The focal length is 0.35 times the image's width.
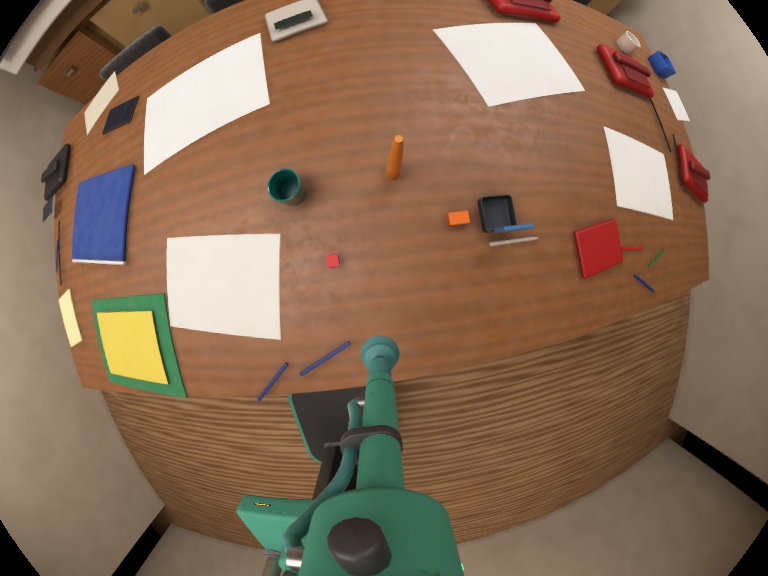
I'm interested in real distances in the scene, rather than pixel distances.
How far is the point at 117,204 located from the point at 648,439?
4.443 metres

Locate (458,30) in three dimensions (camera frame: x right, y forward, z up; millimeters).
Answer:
(227, 533, 783)

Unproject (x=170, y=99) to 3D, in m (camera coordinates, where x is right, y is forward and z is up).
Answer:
(-0.709, 0.537, 0.626)

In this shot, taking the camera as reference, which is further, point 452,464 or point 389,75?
point 452,464

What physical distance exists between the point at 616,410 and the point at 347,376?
2394mm

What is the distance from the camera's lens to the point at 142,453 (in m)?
1.530

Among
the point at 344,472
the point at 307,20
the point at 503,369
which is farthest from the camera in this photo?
the point at 503,369

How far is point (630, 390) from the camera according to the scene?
59.37 inches

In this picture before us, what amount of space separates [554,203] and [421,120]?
41.2cm

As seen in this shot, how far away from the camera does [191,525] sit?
1659 mm

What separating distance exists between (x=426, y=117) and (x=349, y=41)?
34.8 cm

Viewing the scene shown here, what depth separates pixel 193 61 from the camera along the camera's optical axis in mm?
524

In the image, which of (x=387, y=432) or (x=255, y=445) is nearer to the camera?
(x=387, y=432)

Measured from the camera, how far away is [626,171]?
1.923ft

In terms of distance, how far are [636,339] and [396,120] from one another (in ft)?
7.584

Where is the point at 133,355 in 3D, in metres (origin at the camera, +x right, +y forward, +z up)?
(-0.850, 0.616, -0.229)

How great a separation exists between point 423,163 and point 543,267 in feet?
1.330

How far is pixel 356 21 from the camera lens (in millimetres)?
529

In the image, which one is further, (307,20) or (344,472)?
(307,20)

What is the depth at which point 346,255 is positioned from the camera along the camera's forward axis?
612 millimetres

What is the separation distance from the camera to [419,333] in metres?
0.636

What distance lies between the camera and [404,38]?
1.775 feet

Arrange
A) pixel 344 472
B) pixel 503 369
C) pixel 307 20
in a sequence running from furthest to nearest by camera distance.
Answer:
1. pixel 503 369
2. pixel 307 20
3. pixel 344 472
